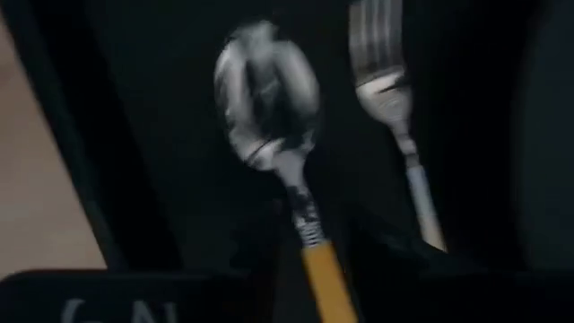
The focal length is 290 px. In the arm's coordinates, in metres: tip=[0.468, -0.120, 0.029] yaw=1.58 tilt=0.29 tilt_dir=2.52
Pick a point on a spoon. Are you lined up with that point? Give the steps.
Spoon: at (269, 99)
Going straight down, the gripper lands at: (303, 201)
Gap right in the image ≈ -0.015 m
Gap up in the image ≈ 0.045 m
Image right, in the arm's axes = (cos(yaw), sin(yaw)) = (cos(1.58), sin(1.58)) = (-0.009, 1.000)
Image up, in the arm's axes = (-sin(yaw), cos(yaw)) = (-1.000, -0.009)
Move = gap right * image right + gap up * image up = -0.015 * (-0.009, 1.000) + 0.045 * (-1.000, -0.009) = (-0.045, -0.015) m
New position = tip + move = (0.468, -0.120) + (-0.045, -0.015) = (0.423, -0.135) m
Length of the move = sqrt((-0.045)^2 + (-0.015)^2) = 0.047 m
Lined up (within 0.02 m)? 0.047 >= 0.02, so no
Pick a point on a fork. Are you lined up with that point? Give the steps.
Fork: at (381, 63)
Going straight down, the gripper lands at: (303, 201)
Gap right in the image ≈ 0.038 m
Gap up in the image ≈ 0.062 m
Image right, in the arm's axes = (cos(yaw), sin(yaw)) = (cos(1.58), sin(1.58)) = (-0.009, 1.000)
Image up, in the arm's axes = (-sin(yaw), cos(yaw)) = (-1.000, -0.009)
Move = gap right * image right + gap up * image up = 0.038 * (-0.009, 1.000) + 0.062 * (-1.000, -0.009) = (-0.062, 0.037) m
New position = tip + move = (0.468, -0.120) + (-0.062, 0.037) = (0.406, -0.083) m
Length of the move = sqrt((-0.062)^2 + 0.037^2) = 0.072 m
Lined up (within 0.02 m)? 0.072 >= 0.02, so no
